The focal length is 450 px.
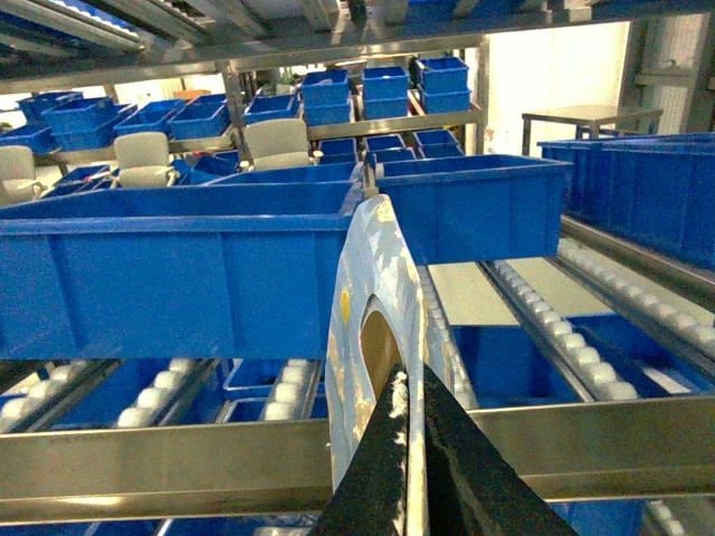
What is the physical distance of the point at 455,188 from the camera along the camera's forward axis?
79.7cm

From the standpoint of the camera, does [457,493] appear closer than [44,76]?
Yes

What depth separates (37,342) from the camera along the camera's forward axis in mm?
552

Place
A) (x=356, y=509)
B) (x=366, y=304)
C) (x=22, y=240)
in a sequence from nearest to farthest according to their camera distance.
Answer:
(x=356, y=509), (x=366, y=304), (x=22, y=240)

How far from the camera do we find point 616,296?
2.247 feet

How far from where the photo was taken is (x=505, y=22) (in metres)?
1.040

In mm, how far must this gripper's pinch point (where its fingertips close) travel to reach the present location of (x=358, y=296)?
48

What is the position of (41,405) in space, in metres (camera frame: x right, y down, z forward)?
(-0.365, 0.148, 0.501)

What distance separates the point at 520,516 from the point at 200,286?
1.643 feet

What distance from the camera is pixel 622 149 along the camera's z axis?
814mm

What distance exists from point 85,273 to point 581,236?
908 mm

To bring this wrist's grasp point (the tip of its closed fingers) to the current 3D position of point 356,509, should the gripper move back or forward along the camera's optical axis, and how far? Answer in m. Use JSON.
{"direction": "back", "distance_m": 0.039}

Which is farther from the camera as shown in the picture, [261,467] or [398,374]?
[261,467]

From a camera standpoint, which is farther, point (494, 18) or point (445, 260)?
point (494, 18)

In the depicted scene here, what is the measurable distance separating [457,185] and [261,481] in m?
0.586

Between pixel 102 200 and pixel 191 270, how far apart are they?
0.377m

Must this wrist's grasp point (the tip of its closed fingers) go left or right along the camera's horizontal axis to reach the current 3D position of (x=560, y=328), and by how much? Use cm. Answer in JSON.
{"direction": "right", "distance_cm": 23.4}

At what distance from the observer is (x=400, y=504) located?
0.063m

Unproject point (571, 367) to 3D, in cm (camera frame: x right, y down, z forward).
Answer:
(23.0, 10.5, 50.2)

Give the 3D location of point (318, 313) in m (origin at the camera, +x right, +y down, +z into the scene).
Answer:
(-0.055, 0.044, 0.522)

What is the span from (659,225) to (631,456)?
1.644 ft

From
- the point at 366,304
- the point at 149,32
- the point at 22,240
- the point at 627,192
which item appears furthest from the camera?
the point at 149,32

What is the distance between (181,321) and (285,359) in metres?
0.131

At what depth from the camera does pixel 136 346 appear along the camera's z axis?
55.0 cm

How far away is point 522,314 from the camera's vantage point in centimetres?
66.0

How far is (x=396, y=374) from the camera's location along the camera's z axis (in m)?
0.088

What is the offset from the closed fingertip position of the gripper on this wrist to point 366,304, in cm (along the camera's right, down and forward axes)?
(-0.9, -1.4, 3.3)
